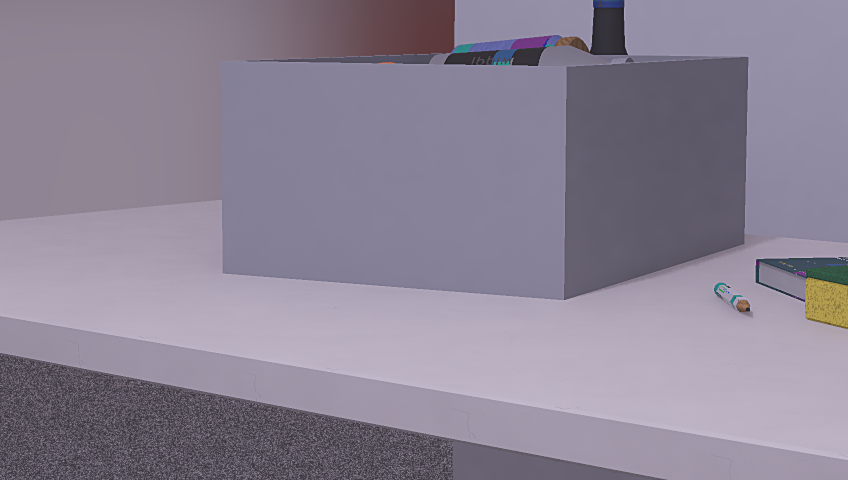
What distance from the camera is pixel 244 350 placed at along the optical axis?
1.198m

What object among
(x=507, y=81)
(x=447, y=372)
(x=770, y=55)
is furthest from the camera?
(x=770, y=55)

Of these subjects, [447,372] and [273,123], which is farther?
[273,123]

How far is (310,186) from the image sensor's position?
1505 millimetres

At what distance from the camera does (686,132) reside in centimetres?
161.4

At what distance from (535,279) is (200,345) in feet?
1.001

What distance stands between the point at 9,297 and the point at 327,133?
27.2 centimetres

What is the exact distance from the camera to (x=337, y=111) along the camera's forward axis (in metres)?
1.487

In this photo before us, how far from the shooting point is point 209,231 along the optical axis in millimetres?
1853

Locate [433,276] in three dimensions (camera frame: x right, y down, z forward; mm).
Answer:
(7, 28, 1461)

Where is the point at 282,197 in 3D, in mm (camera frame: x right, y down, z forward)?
(-111, -33, 1518)

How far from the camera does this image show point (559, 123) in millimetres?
1399

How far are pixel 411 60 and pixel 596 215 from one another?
1.289 ft

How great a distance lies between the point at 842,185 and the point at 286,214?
83.1 centimetres

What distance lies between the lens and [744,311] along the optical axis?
134.0cm

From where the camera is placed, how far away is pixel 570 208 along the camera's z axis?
1.412m

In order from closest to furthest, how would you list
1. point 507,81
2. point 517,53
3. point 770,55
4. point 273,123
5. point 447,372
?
point 447,372 → point 507,81 → point 273,123 → point 517,53 → point 770,55

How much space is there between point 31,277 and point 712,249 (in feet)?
1.918

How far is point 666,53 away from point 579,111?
86.9cm

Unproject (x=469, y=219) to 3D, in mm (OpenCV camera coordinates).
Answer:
(34, -15, 1442)

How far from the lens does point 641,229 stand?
153.7 centimetres

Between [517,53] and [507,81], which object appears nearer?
[507,81]

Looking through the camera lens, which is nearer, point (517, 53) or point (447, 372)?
point (447, 372)
